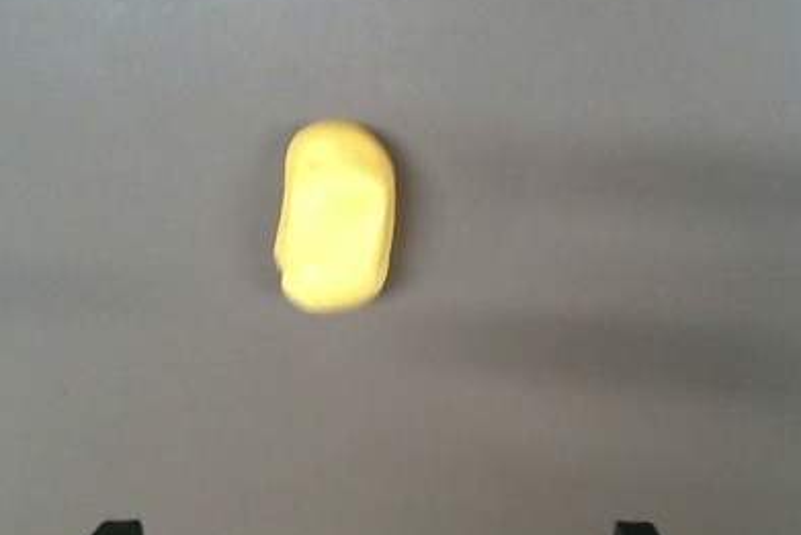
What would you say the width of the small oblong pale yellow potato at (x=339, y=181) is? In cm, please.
5.3

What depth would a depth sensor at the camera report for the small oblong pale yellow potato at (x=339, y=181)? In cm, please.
36.9

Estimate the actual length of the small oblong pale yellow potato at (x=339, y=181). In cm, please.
9.1

